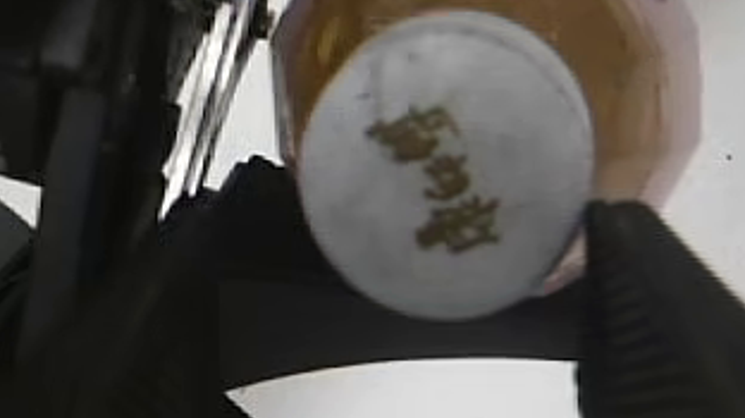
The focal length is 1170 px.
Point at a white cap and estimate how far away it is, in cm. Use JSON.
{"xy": [445, 146], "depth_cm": 10.7}
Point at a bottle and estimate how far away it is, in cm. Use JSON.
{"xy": [488, 39], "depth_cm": 10.7}
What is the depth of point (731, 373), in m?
0.085
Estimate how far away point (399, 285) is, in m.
0.109
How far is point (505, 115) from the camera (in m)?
0.106
